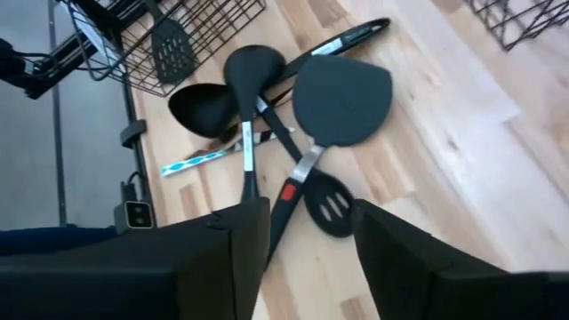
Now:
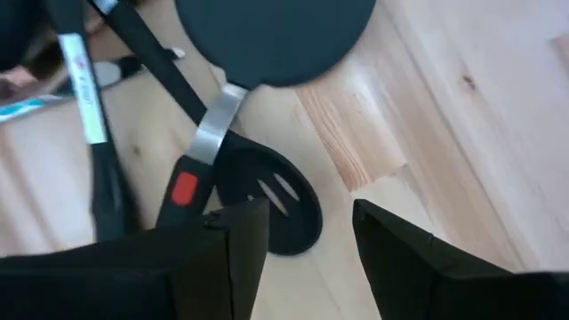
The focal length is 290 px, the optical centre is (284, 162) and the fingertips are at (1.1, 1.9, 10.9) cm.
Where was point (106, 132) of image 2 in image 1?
[253, 166]
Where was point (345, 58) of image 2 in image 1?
[378, 132]
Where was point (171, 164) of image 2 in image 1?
[281, 185]
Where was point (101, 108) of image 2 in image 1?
[253, 154]
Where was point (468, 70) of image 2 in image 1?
[452, 138]
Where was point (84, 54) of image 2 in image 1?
[250, 129]
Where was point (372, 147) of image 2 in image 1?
[393, 180]
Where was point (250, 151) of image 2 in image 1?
[323, 178]
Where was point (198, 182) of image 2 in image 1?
[295, 189]
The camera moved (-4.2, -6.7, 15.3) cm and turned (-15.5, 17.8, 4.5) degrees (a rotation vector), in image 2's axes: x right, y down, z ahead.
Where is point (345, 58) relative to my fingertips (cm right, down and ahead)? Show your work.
Same point in image 1: (378, 132)
Lens distortion: small
With the camera's turn undone = (378, 132) rotated by (15.5, -17.8, -4.5) degrees = (282, 47)
Shift in x = 282 - 345 = -63 px
Pixels from centre = 282 - 284 = -2 px
Depth = (focal length · move right - pixels from centre · move ahead) / shift = (290 · (-4.2) - (-2) · 15.3) / (-63) = (-1218 - (-30.6)) / (-63) = -1187.4 / (-63) = 18.8 cm
Right of the camera = (x - centre x) · depth / focal length = (345 - 284) · 18.8 / 290 = 4.0 cm
Down from the camera = (y - centre y) · depth / focal length = (58 - 162) · 18.8 / 290 = -6.7 cm
Offset = (right, down, depth) - fingertips = (4.0, -6.7, 18.8) - (1.1, 1.9, 10.9) = (2.9, -8.6, 7.9) cm
Would the fingertips close on that exact spot? no
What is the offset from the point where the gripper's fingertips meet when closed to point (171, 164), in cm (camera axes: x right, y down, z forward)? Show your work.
Same point in image 1: (281, 185)
Lens distortion: small
With the camera's turn undone = (281, 185) rotated by (15.5, -17.8, -4.5) degrees = (185, 108)
Shift in y = 108 - 164 = -56 px
Pixels from centre = 108 - 162 = -54 px
Depth = (focal length · move down - pixels from centre · move ahead) / shift = (290 · (-6.7) - (-54) · 15.3) / (-56) = (-1943 - (-826.2)) / (-56) = -1116.8 / (-56) = 19.9 cm
Right of the camera = (x - centre x) · depth / focal length = (171 - 284) · 19.9 / 290 = -7.8 cm
Down from the camera = (y - centre y) · depth / focal length = (164 - 162) · 19.9 / 290 = 0.1 cm
Offset = (right, down, depth) - fingertips = (-7.8, 0.1, 19.9) - (1.1, 1.9, 10.9) = (-8.9, -1.8, 9.0) cm
Would the fingertips close on that exact spot? no
